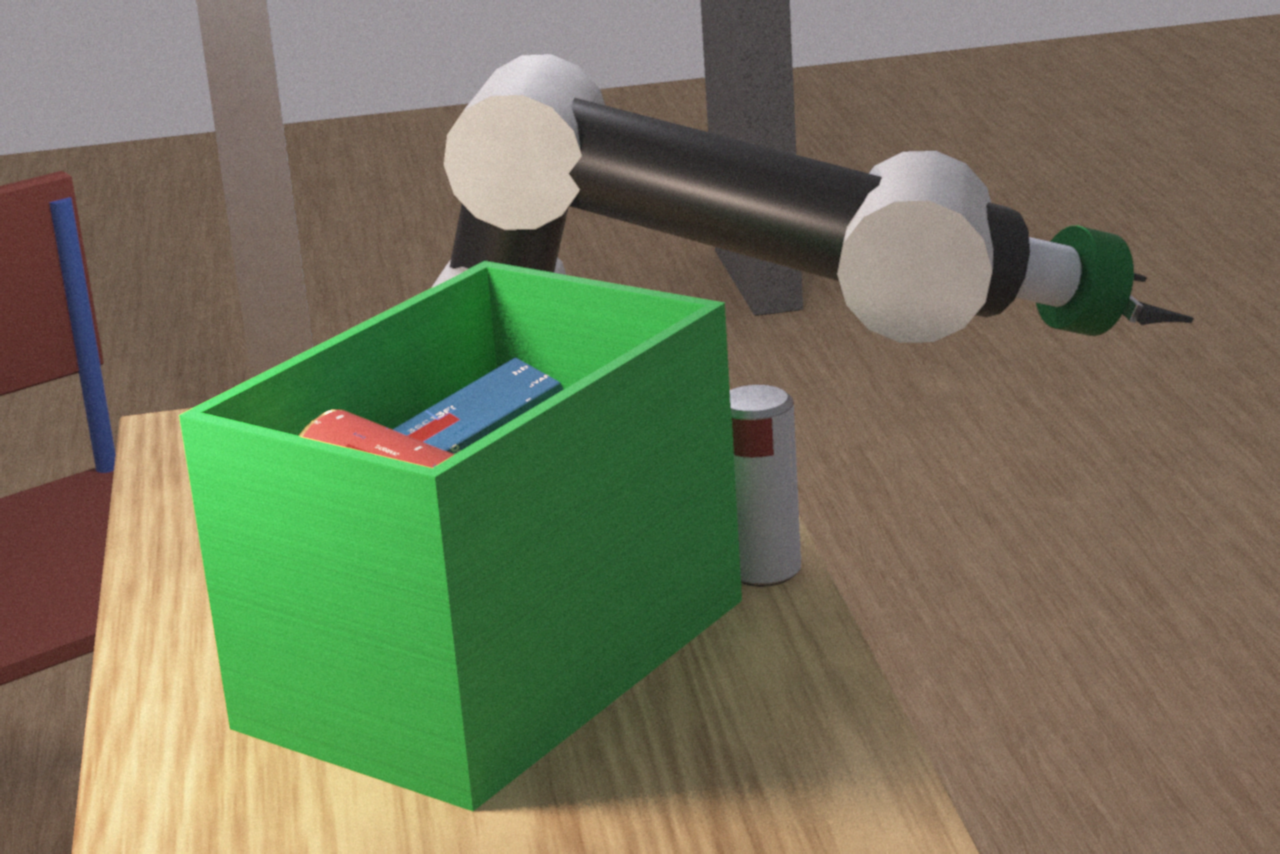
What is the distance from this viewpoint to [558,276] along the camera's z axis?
1586 mm

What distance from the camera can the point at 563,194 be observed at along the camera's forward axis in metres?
1.78

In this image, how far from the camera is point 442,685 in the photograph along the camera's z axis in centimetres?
135.6

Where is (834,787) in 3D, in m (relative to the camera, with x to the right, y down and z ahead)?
(0.116, 0.214, 1.380)

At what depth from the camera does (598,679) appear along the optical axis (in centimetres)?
147.1

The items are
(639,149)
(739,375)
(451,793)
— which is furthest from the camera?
(739,375)

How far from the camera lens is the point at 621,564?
146.9cm

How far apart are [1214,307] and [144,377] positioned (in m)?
2.08

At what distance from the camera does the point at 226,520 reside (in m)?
1.42

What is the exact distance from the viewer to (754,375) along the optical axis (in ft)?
14.15

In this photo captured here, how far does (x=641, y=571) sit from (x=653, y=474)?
6.3 centimetres

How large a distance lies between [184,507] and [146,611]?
0.566ft

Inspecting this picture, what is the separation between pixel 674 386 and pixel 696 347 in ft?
0.11

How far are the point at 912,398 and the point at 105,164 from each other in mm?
2610

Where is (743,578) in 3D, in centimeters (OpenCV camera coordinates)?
(7.2, 10.6, 161.9)

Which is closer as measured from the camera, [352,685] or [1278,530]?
[352,685]

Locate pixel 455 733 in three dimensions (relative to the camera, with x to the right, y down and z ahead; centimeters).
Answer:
(-10.8, 18.0, 136.5)

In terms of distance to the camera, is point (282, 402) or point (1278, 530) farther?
point (1278, 530)

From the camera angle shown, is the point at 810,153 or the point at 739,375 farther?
the point at 810,153

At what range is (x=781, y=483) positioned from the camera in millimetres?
1590

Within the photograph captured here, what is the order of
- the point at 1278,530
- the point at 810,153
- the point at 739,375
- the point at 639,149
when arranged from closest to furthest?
the point at 639,149 → the point at 1278,530 → the point at 739,375 → the point at 810,153

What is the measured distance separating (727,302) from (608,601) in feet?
10.63

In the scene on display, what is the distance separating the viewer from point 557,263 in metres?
1.92
